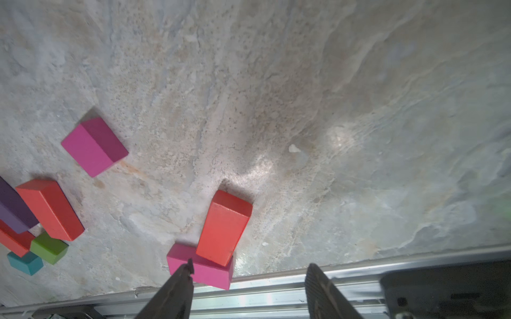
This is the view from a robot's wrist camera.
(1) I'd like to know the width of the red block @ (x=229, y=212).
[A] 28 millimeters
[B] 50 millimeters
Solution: A
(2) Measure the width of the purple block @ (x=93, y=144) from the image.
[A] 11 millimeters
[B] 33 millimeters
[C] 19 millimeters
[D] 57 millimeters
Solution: B
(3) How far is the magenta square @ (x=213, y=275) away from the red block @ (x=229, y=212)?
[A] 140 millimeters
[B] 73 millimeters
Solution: B
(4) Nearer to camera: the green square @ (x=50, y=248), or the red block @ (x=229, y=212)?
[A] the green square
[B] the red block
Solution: B
